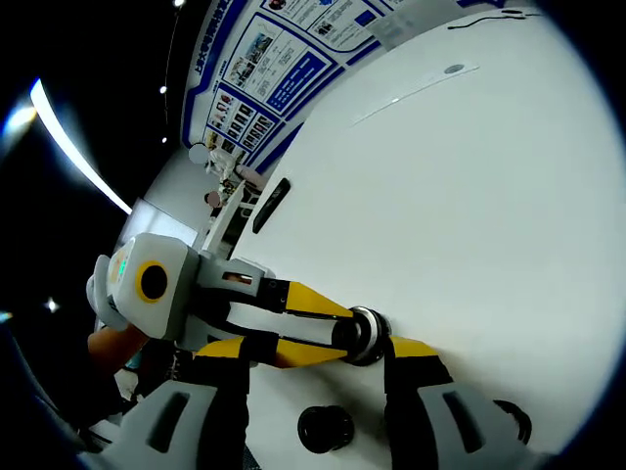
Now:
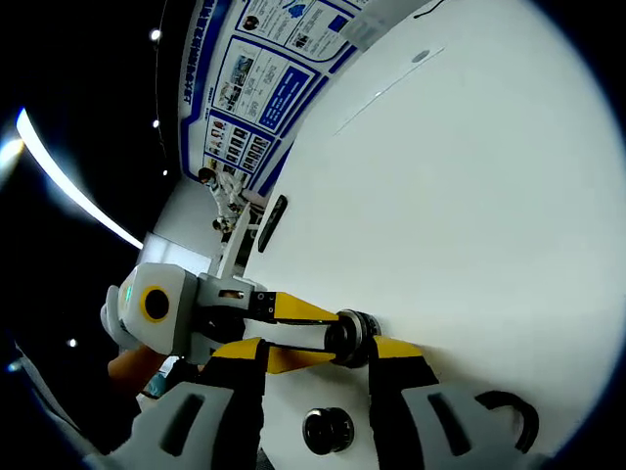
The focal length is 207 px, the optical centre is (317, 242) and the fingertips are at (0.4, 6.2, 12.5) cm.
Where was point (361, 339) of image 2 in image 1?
[375, 338]
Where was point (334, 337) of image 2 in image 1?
[344, 333]
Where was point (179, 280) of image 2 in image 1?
[180, 257]
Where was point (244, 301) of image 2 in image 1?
[252, 286]
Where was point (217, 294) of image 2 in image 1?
[221, 276]
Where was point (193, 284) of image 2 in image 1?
[194, 262]
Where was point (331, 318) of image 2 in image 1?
[345, 314]
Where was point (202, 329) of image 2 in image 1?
[200, 312]
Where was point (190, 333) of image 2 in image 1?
[185, 316]
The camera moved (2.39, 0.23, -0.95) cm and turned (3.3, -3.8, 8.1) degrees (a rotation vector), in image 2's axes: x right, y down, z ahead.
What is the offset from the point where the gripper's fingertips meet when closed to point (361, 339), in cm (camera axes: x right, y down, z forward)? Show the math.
Same point in image 1: (375, 338)
Lens distortion: too large to triangulate
Depth by eye ≈ 11.7 cm
Right of the camera ≈ 2.8 cm
Down from the camera ≈ 6.0 cm
From the fingertips = (right, down, depth) - fingertips = (2.8, 6.0, 11.7) - (0.4, 6.2, 12.5) = (2.4, -0.2, -0.8) cm
Between the fingers? maybe
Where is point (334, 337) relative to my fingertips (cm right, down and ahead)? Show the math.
Same point in image 1: (344, 333)
Lens distortion: small
Corrected for the turn = (344, 333) rotated by (-3.3, 3.8, -8.1) degrees = (373, 343)
Shift in x = 373 - 334 = 39 px
Pixels from centre = 373 - 317 = 56 px
Depth = (focal length · move right - pixels from centre · move ahead) / shift = (207 · 2.39 - 56 · (-0.95)) / 39 = (494.73 - (-53.2)) / 39 = 547.93 / 39 = 14.0 cm
Right of the camera ≈ 1.2 cm
Down from the camera ≈ 7.0 cm
From the fingertips = (right, down, depth) - fingertips = (1.2, 7.0, 14.0) - (0.4, 6.2, 12.5) = (0.8, 0.8, 1.5) cm
Between the fingers? no
